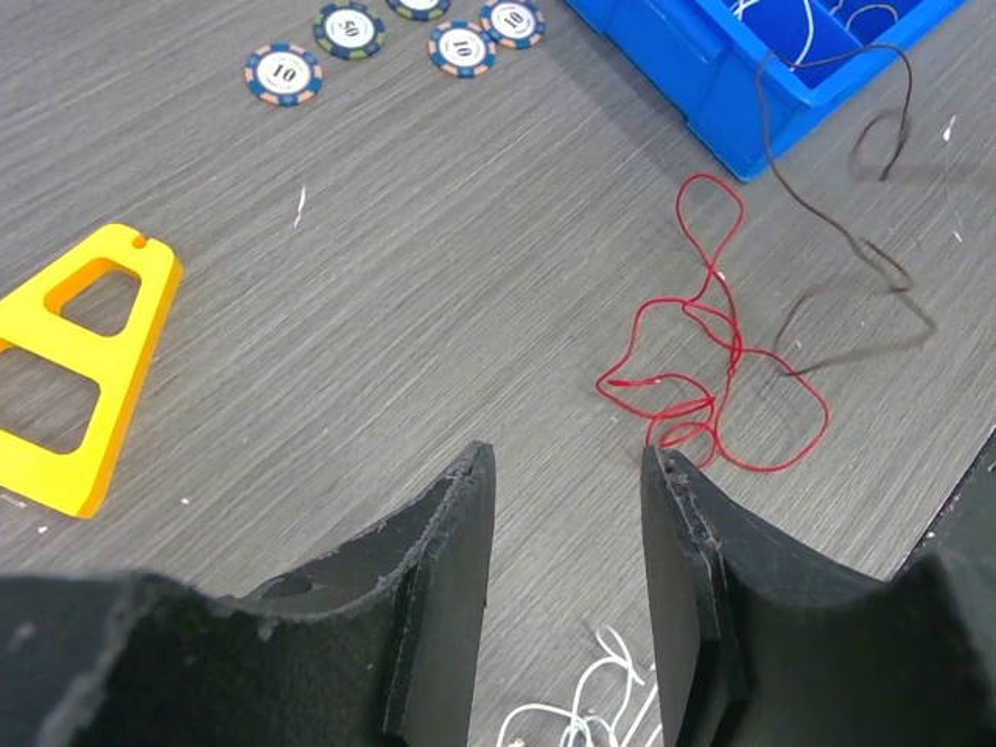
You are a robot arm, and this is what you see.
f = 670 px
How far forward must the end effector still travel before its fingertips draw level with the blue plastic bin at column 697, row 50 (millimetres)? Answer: 304 millimetres.
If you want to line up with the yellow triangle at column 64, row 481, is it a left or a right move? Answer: Left.
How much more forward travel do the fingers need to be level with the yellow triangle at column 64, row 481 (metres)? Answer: 0.066 metres.
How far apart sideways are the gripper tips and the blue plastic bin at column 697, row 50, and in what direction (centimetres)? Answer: Right 6.6 centimetres.
